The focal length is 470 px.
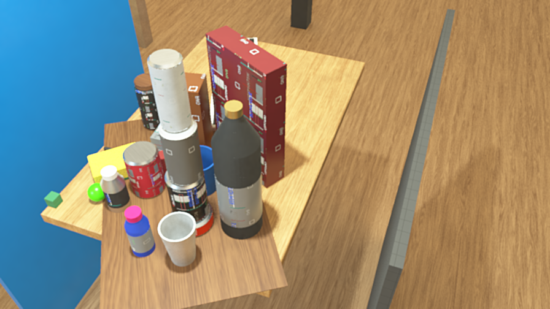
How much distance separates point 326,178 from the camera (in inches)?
88.82

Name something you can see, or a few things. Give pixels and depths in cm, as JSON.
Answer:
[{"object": "can", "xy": [144, 169], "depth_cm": 98.1}, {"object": "bottle", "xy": [238, 173], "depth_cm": 83.3}, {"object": "jar", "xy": [147, 101], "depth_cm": 114.1}]

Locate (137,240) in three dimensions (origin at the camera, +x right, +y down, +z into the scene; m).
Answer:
(-0.260, 0.162, 0.897)

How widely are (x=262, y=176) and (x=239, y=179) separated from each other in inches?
8.52

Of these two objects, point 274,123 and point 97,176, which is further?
point 97,176

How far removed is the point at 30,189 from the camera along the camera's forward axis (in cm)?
139.9

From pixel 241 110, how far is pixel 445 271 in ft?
4.712

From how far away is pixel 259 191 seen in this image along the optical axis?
2.972ft

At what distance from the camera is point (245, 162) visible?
81.9cm

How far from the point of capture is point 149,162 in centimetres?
97.7

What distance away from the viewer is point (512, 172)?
2.288 meters

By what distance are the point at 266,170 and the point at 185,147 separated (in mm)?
260

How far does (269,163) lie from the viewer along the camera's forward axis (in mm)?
1021

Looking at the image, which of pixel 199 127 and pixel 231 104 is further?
pixel 199 127

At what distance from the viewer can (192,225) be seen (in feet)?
2.936

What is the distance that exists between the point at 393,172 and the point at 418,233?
1.185 ft

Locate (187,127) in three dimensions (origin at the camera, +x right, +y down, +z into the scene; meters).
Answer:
(-0.148, -0.046, 0.802)

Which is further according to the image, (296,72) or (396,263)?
(296,72)
